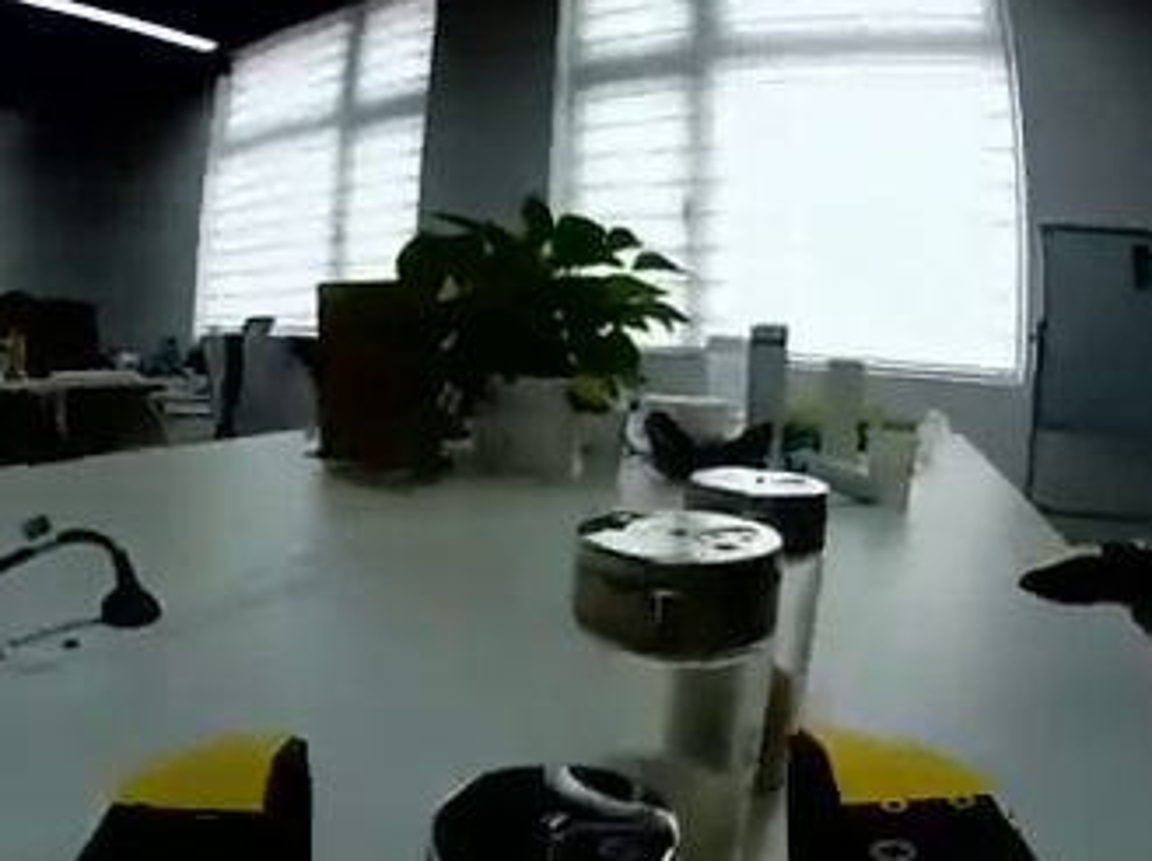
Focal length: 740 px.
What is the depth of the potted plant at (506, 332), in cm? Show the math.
Real size ~ 31.0 cm
Opposite edges: (449, 407), (592, 221)
Size in pixels = sqrt((592 - 449)**2 + (407 - 221)**2) = 235 px
Depth = focal length * real size / size in pixels = 740 * 31.0 / 235 = 97.6 cm
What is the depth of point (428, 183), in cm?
294.3
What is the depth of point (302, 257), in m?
3.391
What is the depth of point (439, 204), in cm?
292.4
